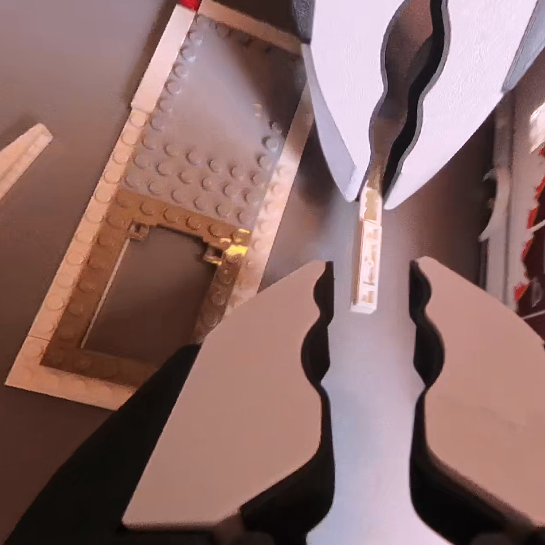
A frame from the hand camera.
What's the camera depth reading for point (x=340, y=101)? 5.7 inches
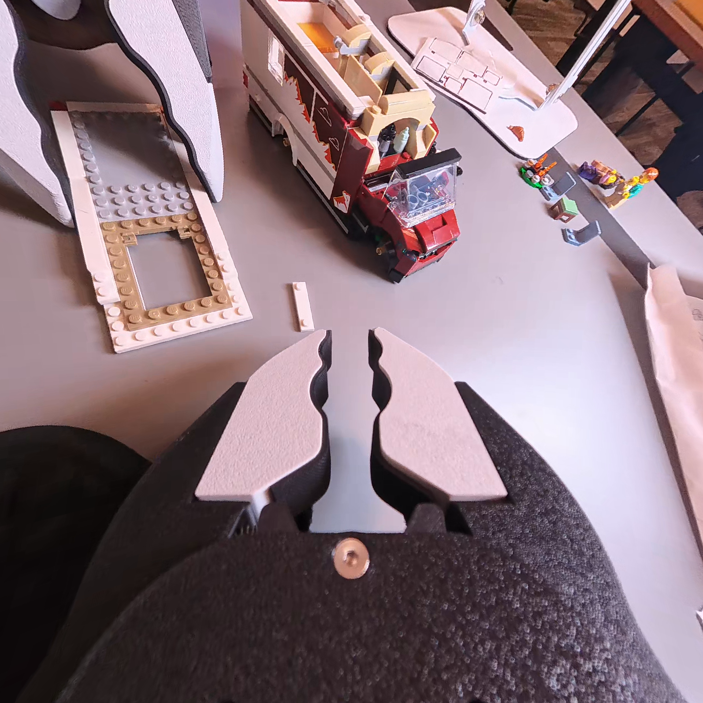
What's the camera depth reading for point (x=424, y=286)? 8.3 inches
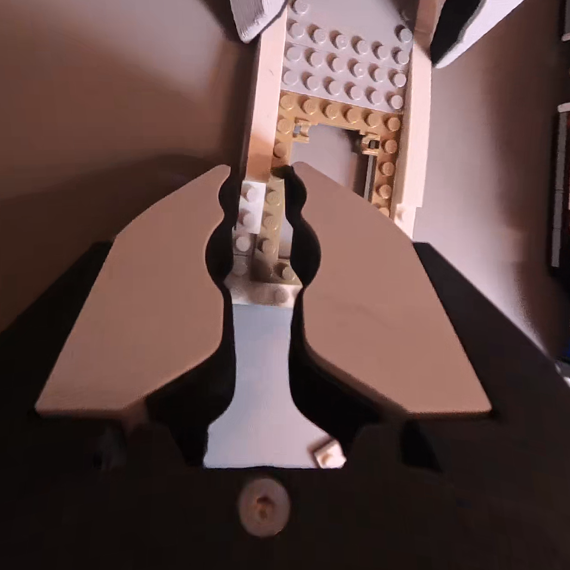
What's the camera depth reading for point (x=57, y=130)? 4.9 inches
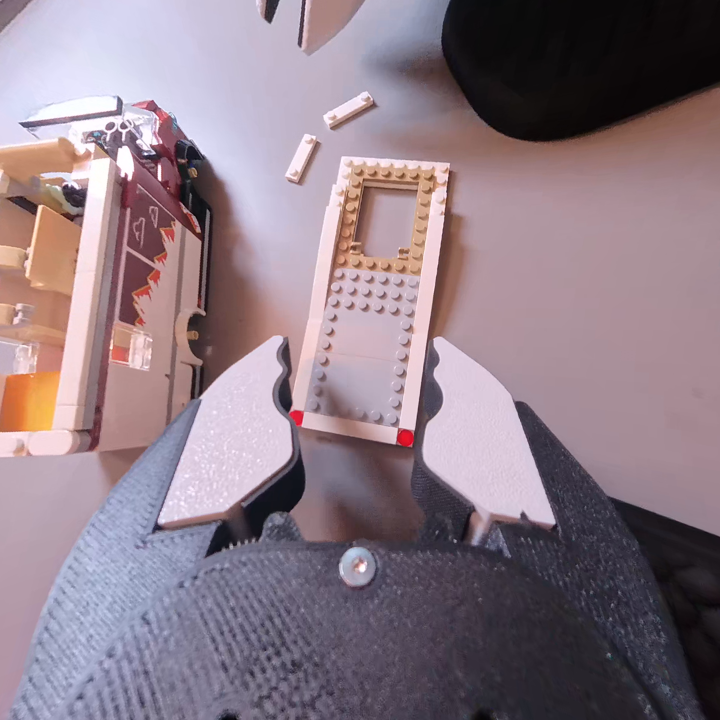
What's the camera depth reading for point (x=401, y=93)? 7.6 inches
